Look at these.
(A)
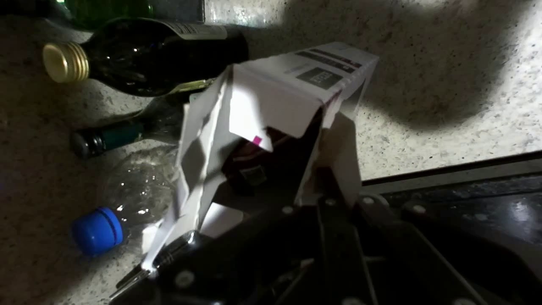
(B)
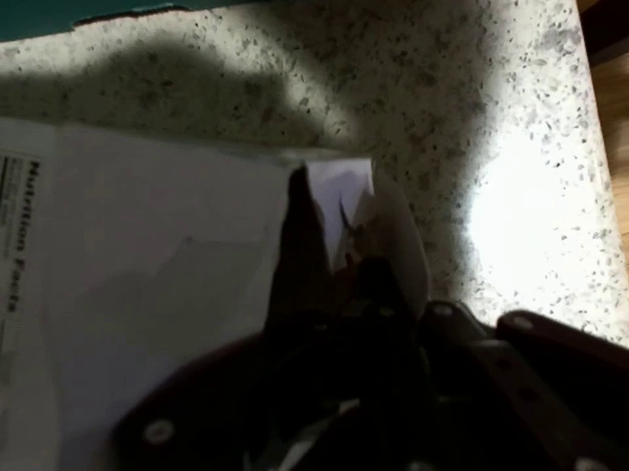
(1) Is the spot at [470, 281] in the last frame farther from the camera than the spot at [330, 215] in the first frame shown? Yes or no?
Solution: yes
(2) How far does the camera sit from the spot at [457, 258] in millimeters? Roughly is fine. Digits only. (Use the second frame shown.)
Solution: 267
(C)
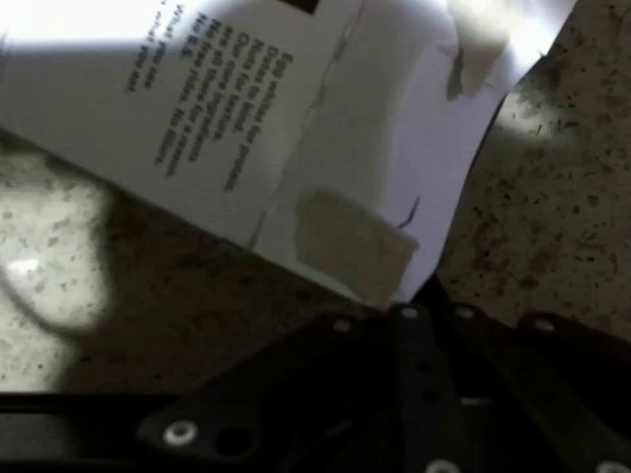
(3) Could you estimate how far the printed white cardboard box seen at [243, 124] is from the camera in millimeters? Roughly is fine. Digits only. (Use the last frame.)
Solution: 129
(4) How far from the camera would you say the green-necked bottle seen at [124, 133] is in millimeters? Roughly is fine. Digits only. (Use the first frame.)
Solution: 338
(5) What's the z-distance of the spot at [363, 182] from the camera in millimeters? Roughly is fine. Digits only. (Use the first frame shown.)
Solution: 430
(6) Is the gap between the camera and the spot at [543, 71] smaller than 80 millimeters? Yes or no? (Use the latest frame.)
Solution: no
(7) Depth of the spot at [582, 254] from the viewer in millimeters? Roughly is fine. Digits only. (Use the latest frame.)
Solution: 179
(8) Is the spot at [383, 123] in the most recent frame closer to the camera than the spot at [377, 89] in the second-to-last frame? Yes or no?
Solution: yes
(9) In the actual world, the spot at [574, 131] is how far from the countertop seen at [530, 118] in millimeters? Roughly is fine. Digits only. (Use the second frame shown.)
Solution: 24
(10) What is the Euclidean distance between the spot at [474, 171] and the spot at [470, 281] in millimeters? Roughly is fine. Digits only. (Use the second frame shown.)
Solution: 61
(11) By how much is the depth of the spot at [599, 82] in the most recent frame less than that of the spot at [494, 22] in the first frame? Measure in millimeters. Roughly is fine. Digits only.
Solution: 139
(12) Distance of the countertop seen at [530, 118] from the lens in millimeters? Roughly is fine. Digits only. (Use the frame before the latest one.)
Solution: 259
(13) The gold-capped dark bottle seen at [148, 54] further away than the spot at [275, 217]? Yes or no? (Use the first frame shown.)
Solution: yes
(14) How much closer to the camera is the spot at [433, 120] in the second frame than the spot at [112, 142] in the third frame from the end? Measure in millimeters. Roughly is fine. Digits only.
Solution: 67
